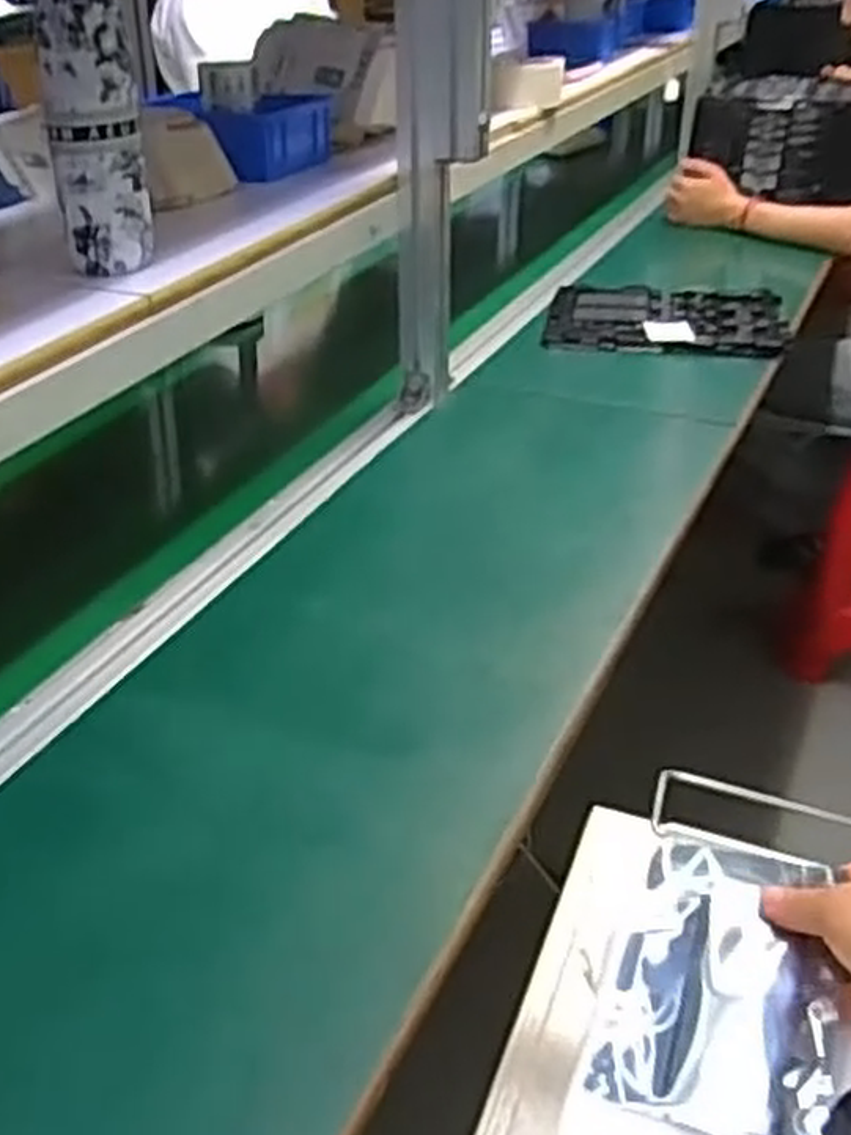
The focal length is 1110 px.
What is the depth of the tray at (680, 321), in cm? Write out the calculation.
Edge pixels: (545, 315), (789, 326)
Real span: about 30.1 cm
Span in the image = sqrt((789 - 545)^2 + (326 - 315)^2) = 244 px
Depth = focal length * real span / span in the image = 1110 * 30.1 / 244 = 136.9 cm
